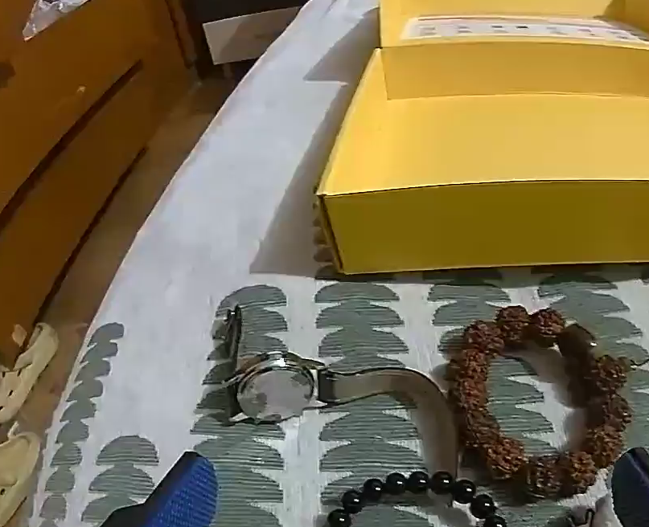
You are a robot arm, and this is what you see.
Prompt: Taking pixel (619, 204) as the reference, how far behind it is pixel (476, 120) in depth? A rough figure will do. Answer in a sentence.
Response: The additional distance from the camera to pixel (476, 120), beyond pixel (619, 204), is 18 centimeters.

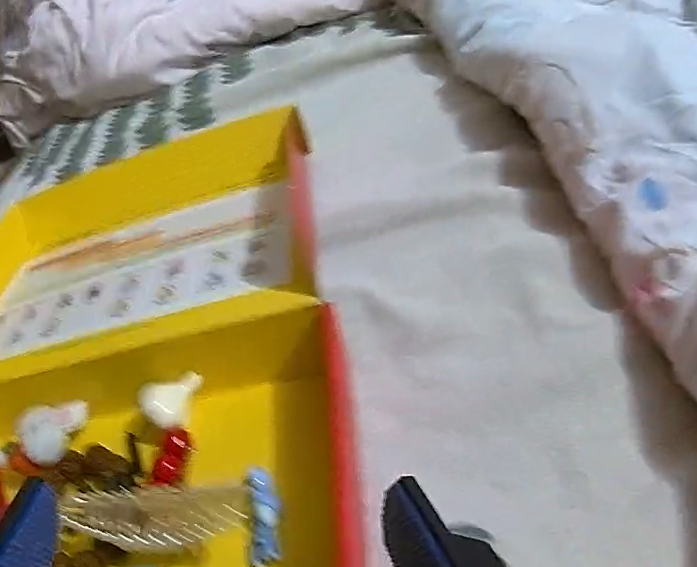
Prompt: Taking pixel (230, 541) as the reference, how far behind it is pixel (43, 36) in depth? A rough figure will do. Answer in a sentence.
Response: The additional distance from the camera to pixel (43, 36), beyond pixel (230, 541), is 50 centimeters.

